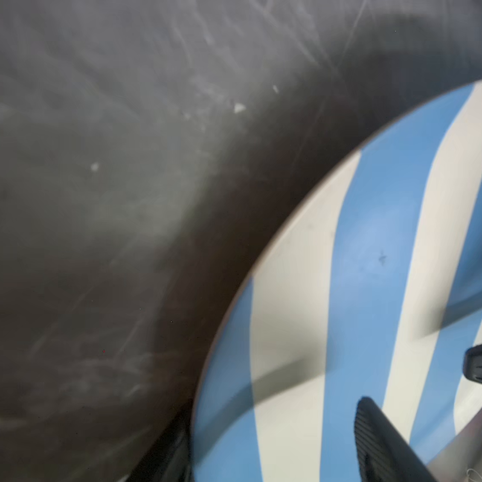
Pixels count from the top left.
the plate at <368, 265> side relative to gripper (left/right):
right
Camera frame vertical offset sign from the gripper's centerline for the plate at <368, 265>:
up
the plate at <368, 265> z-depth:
10 centimeters
